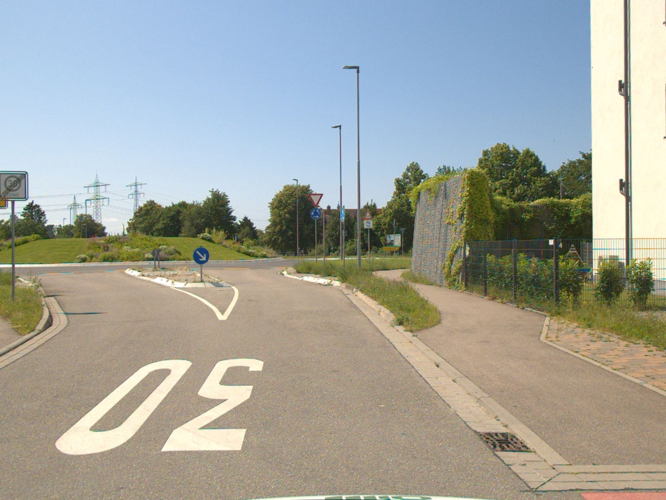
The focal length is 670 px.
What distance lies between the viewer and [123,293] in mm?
21751

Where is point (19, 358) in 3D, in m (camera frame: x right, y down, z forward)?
(-4.50, 1.49, 9.72)

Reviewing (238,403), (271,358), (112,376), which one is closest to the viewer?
(238,403)

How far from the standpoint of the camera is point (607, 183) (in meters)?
20.9

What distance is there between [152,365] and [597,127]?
17.7m

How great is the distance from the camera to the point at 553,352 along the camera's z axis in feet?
31.0

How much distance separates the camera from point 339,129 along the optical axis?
41514 mm

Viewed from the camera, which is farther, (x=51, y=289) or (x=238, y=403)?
(x=51, y=289)

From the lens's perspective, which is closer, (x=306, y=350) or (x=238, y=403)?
(x=238, y=403)

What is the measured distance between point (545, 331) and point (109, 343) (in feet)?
23.8

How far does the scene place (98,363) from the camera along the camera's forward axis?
9.05 meters

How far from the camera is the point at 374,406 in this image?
6.51m

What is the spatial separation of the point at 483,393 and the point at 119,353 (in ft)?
17.9

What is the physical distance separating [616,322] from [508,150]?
217 feet

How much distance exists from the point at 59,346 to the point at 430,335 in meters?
5.97

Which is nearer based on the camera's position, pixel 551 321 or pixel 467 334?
pixel 467 334

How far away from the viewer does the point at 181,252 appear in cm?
4668

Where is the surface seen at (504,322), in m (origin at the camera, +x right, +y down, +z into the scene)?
(3.24, 1.31, 12.68)

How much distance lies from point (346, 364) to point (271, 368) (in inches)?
40.1

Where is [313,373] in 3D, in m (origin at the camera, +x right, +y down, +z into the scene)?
(-0.24, 1.43, 8.17)

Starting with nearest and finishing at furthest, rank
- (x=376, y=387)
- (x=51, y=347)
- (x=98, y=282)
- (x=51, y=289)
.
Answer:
(x=376, y=387), (x=51, y=347), (x=51, y=289), (x=98, y=282)

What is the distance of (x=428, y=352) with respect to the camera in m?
9.64

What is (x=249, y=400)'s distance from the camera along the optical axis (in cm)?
672
